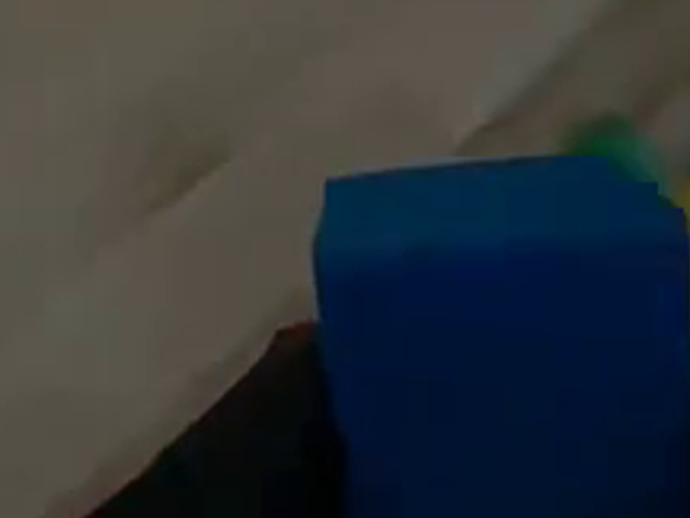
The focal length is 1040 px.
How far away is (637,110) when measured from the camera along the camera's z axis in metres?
0.379

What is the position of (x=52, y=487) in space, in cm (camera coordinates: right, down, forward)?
(-7.5, 5.9, 27.6)

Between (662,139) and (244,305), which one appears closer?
(244,305)

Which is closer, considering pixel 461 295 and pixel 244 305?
pixel 461 295

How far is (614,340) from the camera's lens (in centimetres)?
8.2

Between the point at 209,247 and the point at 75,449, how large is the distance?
66 millimetres

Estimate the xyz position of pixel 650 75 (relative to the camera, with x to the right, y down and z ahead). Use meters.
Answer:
(0.116, -0.070, 0.384)

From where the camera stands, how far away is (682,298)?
0.082 meters

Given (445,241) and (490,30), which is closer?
(445,241)

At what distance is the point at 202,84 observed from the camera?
31.0cm

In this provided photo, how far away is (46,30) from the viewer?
294 millimetres

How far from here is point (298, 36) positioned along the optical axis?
0.325 meters

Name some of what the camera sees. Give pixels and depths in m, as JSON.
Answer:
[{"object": "blue wooden cube", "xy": [506, 407], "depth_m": 0.084}]

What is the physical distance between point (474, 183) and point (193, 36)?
0.746 ft

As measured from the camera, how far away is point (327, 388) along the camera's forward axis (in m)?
0.088

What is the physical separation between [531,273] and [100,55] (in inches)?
9.50

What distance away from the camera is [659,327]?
8.2 cm
